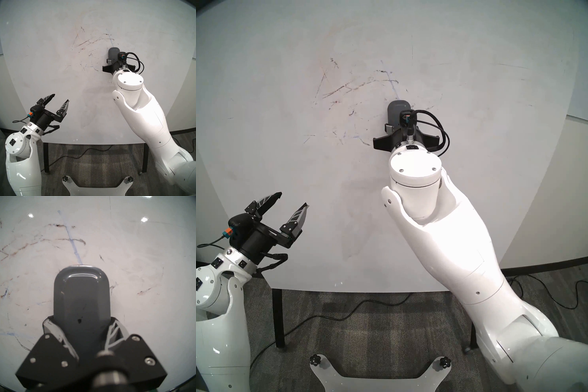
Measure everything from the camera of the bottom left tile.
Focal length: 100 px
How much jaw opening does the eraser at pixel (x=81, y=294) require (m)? About 0.058 metres
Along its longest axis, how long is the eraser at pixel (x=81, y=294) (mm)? About 92 millimetres
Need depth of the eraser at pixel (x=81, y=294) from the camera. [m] About 0.094 metres
